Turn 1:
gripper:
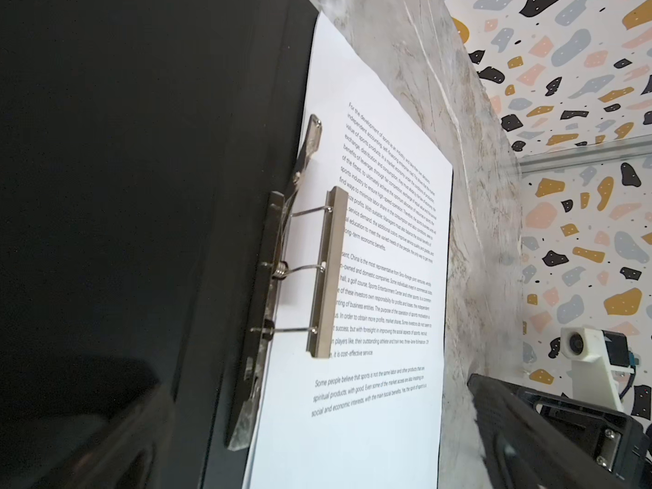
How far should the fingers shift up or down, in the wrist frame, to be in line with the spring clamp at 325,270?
Up: 1.4cm

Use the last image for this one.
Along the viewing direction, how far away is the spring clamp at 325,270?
13.1cm

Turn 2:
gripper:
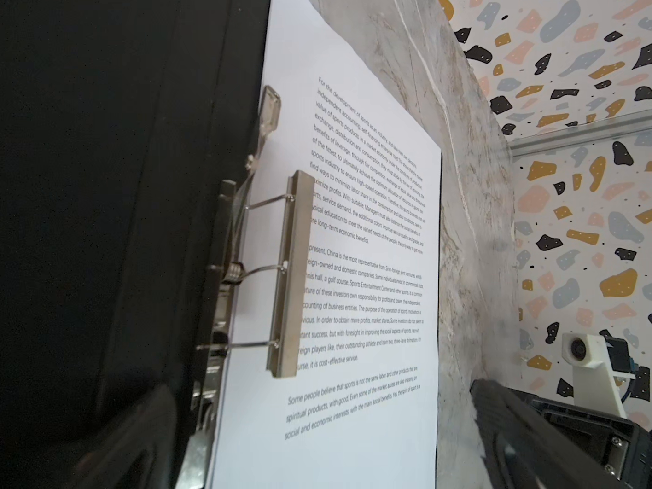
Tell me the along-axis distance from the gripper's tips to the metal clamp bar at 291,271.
3.0cm

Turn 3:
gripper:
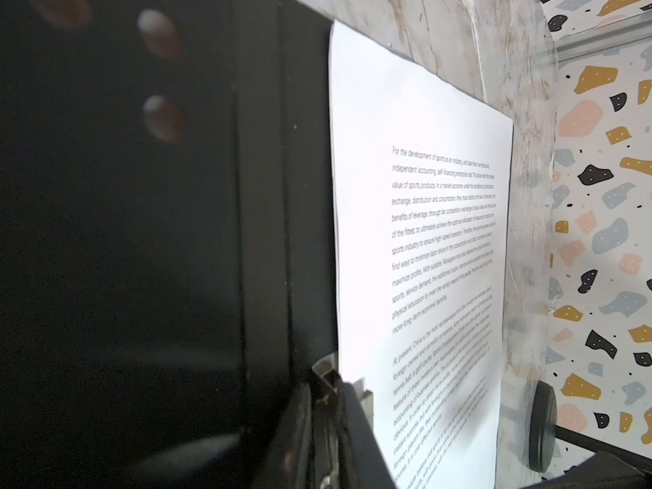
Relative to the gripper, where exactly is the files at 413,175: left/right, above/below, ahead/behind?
Right: 4.4cm; up: 4.4cm; forward: 7.6cm

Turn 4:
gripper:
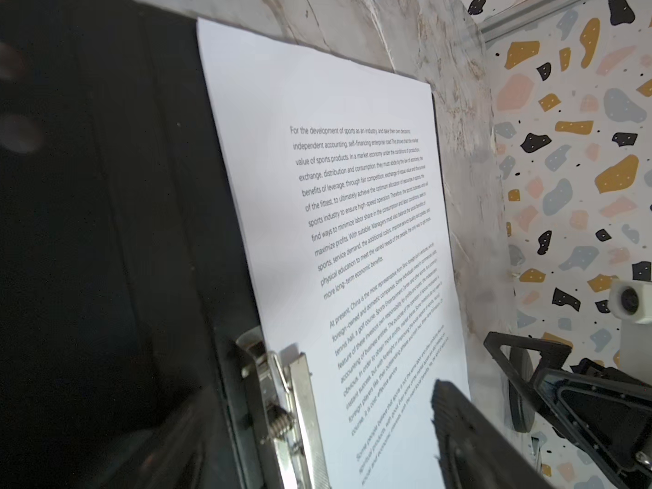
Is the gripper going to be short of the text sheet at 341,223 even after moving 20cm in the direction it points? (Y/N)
N

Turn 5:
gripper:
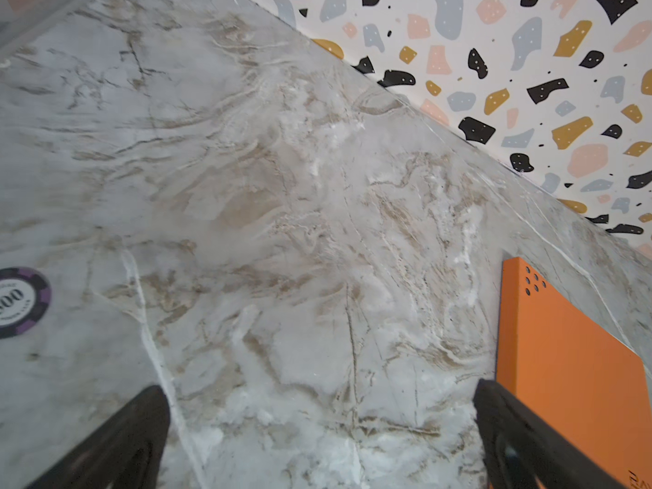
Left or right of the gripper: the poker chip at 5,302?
Left

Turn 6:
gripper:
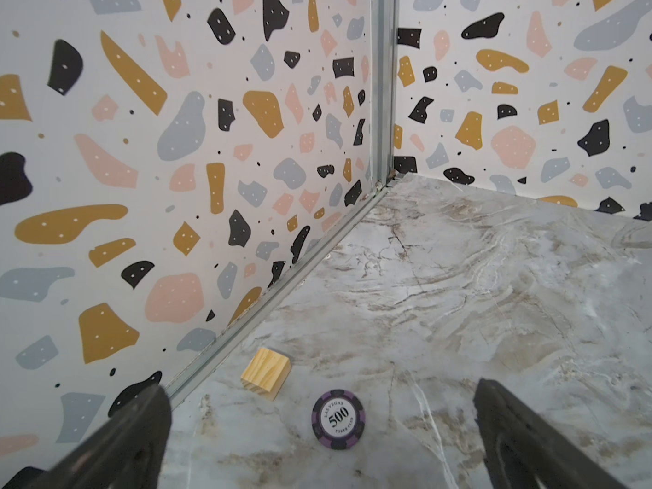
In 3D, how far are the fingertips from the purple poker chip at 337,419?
16.0cm

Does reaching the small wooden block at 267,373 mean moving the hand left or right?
Left

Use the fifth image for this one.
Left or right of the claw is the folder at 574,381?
Right

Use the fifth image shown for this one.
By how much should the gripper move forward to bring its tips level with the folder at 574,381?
16.7cm

